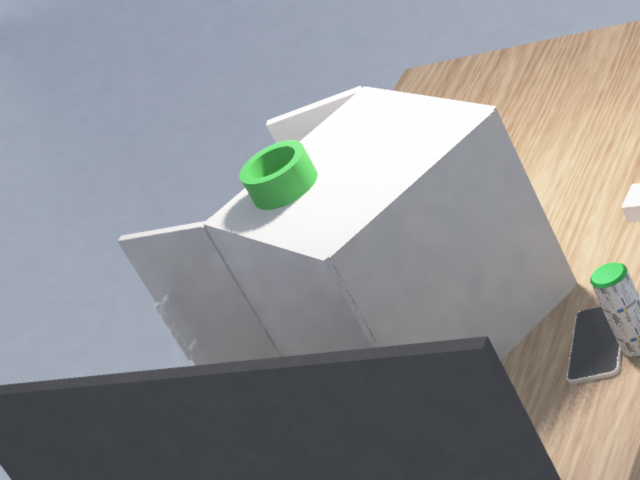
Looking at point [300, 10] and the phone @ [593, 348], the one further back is point [300, 10].
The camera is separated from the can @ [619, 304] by 2.20 m.
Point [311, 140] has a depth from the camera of 2.48 m.
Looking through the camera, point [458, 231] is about 2.29 m away.
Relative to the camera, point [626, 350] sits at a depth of 2.25 m.
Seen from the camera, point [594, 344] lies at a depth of 2.30 m.
